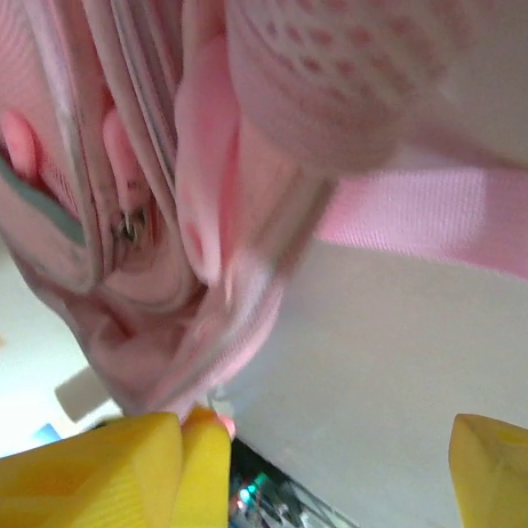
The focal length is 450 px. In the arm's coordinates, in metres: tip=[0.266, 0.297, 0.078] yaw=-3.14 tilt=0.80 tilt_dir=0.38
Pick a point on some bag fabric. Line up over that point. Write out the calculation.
Bag fabric: at (135, 183)
Where the gripper would land: (471, 284)
Error right in the image ≈ -0.080 m
Error up in the image ≈ 0.023 m
Image right, in the arm's axes = (cos(yaw), sin(yaw)) = (cos(-3.14), sin(-3.14)) = (-1.000, -0.002)
Image up, in the arm's axes = (-sin(yaw), cos(yaw)) = (0.002, -1.000)
Move = error right × image right + error up × image up = -0.080 × (-1.000, -0.002) + 0.023 × (0.002, -1.000) = (0.080, -0.023) m
Goal = tip + move = (0.266, 0.297) + (0.080, -0.023) = (0.346, 0.274) m
Length of the move = √(0.080² + (-0.023)²) = 0.083 m
Lined up already (within 0.02 m)? 0.083 ≥ 0.02, so no
